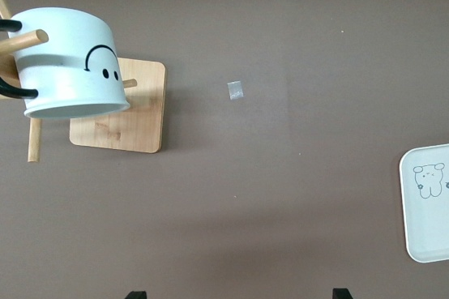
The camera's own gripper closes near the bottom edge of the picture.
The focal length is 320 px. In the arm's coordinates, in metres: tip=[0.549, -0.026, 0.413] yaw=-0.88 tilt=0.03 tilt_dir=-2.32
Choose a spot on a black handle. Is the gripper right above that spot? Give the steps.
Black handle: pixel (19, 91)
Spot straight below the gripper: (255, 185)
Gap right in the image ≈ -0.186 m
Gap up in the image ≈ 0.125 m
Image right, in the arm's axes = (cos(yaw), sin(yaw)) = (cos(-0.88), sin(-0.88)) = (0.637, -0.771)
Image up, in the arm's axes = (-sin(yaw), cos(yaw)) = (0.771, 0.637)
Move = gap right × image right + gap up × image up = -0.186 × (0.637, -0.771) + 0.125 × (0.771, 0.637) = (-0.022, 0.223) m
Target = tip + move = (0.549, -0.026) + (-0.022, 0.223) = (0.527, 0.197) m
Length of the move = √((-0.022)² + 0.223²) = 0.224 m
Lined up (within 0.02 m)? 0.224 ≥ 0.02, so no
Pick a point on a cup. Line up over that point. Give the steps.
Cup: pixel (70, 79)
Spot straight below the gripper: (255, 185)
Gap right in the image ≈ -0.156 m
Gap up in the image ≈ 0.138 m
Image right, in the arm's axes = (cos(yaw), sin(yaw)) = (cos(-0.88), sin(-0.88)) = (0.637, -0.771)
Image up, in the arm's axes = (-sin(yaw), cos(yaw)) = (0.771, 0.637)
Move = gap right × image right + gap up × image up = -0.156 × (0.637, -0.771) + 0.138 × (0.771, 0.637) = (0.007, 0.208) m
Target = tip + move = (0.549, -0.026) + (0.007, 0.208) = (0.556, 0.182) m
Length of the move = √(0.007² + 0.208²) = 0.208 m
Lined up before moving (within 0.02 m)? 0.208 ≥ 0.02, so no
